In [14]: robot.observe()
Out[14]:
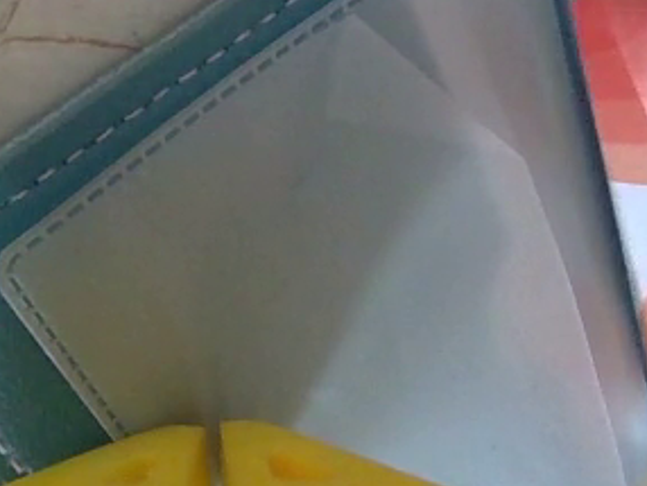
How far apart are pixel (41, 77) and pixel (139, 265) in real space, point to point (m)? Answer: 0.020
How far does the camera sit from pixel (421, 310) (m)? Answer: 0.101
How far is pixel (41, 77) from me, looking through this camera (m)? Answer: 0.073
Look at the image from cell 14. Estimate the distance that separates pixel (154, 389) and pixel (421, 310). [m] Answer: 0.031
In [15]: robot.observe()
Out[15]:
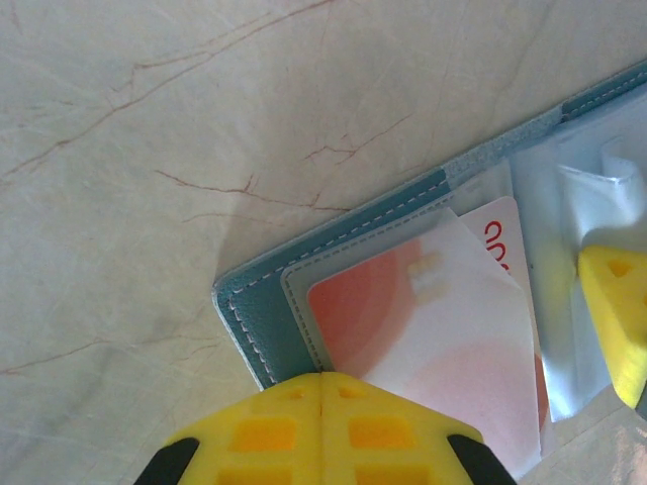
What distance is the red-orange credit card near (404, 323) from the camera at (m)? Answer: 0.091
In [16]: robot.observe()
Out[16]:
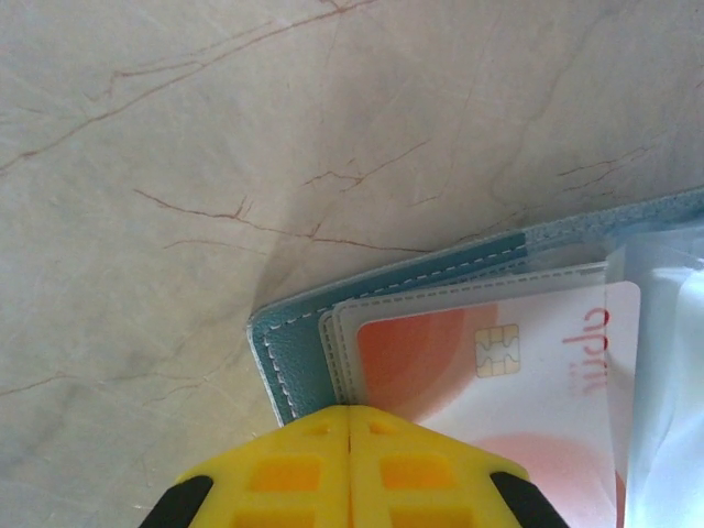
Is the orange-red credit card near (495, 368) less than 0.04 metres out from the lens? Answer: no
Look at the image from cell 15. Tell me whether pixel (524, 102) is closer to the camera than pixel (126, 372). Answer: no
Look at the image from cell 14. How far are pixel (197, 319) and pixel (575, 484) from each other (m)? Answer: 0.065
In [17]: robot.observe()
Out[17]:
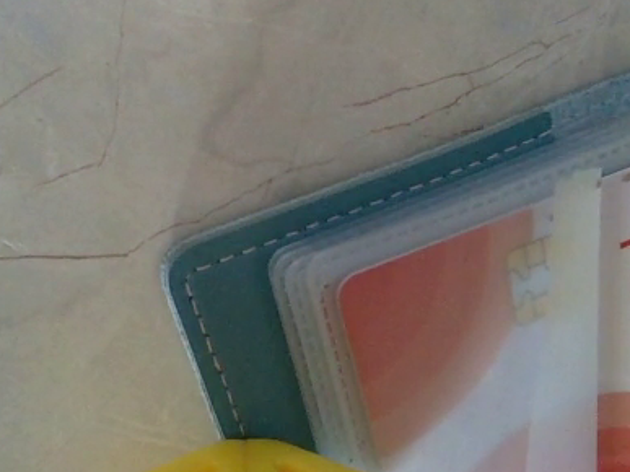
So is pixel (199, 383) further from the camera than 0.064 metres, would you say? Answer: yes
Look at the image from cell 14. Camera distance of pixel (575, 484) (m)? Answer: 0.128
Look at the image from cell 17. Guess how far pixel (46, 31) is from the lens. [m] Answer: 0.069
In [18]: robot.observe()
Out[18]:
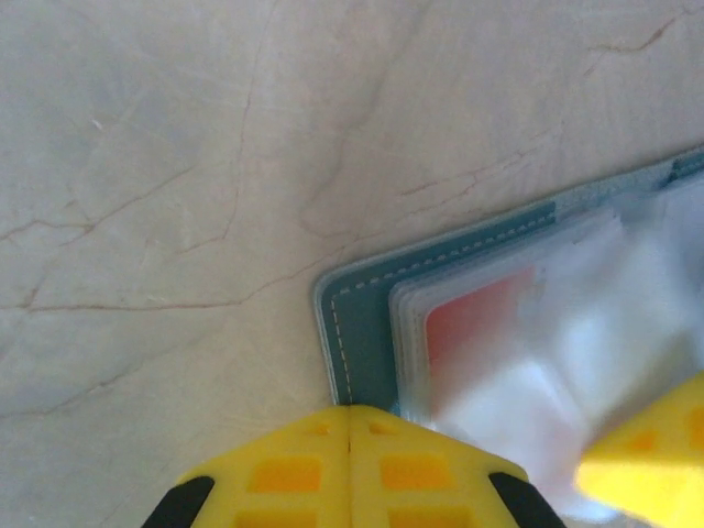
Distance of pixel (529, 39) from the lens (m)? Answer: 0.085
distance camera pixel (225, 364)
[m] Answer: 0.077
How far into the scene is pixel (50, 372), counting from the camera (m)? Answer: 0.065
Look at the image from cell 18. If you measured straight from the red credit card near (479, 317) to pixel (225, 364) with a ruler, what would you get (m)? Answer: 0.051
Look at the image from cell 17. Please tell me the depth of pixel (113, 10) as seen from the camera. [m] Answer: 0.072
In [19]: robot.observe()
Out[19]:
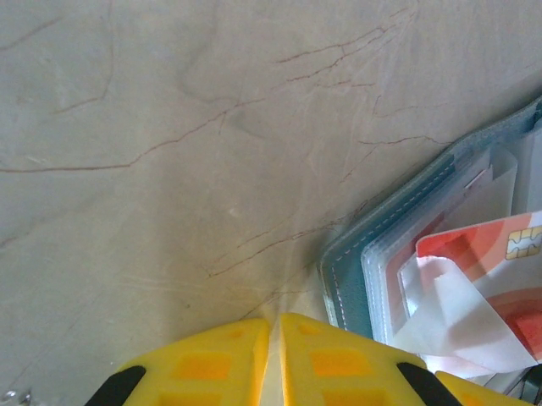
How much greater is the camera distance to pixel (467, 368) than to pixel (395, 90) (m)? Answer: 0.020
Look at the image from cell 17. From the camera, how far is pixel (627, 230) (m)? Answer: 0.093
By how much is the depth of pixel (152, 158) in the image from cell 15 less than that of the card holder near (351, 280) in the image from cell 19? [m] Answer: 0.021
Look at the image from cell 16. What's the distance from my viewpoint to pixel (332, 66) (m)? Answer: 0.075
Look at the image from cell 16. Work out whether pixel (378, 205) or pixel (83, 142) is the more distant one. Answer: pixel (378, 205)
